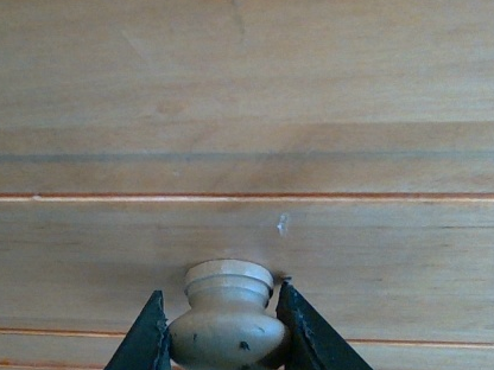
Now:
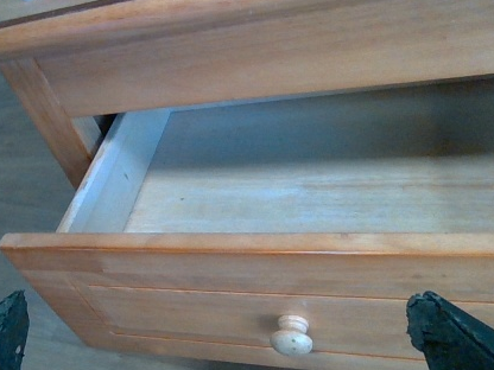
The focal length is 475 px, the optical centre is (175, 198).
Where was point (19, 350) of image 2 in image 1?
on the gripper
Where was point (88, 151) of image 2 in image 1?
out of view
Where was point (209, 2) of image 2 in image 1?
out of view
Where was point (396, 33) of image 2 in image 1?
out of view
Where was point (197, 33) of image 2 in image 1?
out of view
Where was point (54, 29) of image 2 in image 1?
out of view
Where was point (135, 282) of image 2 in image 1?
out of view
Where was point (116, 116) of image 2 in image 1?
out of view
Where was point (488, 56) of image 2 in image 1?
out of view
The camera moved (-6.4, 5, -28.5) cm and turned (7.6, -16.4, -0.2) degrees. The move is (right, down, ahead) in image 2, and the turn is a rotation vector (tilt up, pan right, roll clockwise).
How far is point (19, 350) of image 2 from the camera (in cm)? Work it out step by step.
Same point in image 1: it moves with the camera, so can't triangulate
Depth ≈ 9.5 cm
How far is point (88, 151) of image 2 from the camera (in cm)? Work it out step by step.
Same point in image 1: out of view, so can't triangulate
Depth ≈ 41.8 cm
